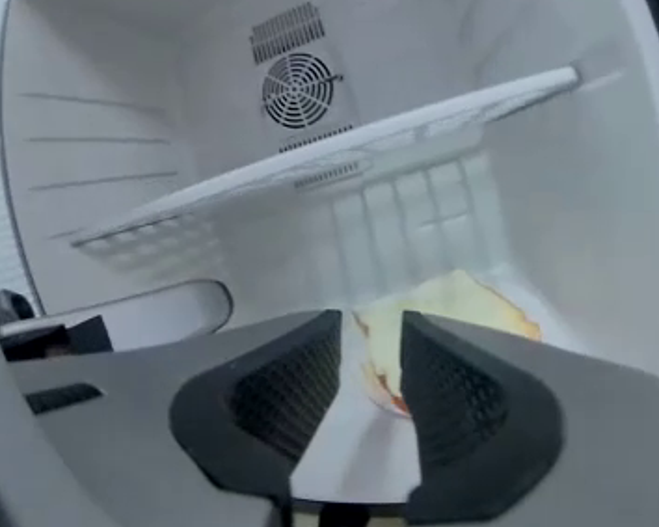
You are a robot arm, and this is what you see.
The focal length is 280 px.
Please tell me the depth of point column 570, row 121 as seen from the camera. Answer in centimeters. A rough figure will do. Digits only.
9
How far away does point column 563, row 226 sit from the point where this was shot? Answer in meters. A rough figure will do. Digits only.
0.14
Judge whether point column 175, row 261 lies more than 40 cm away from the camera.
no
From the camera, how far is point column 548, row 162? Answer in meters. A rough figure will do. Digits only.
0.13
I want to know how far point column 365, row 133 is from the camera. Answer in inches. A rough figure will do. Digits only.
4
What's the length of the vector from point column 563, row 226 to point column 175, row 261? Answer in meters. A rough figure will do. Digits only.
0.36
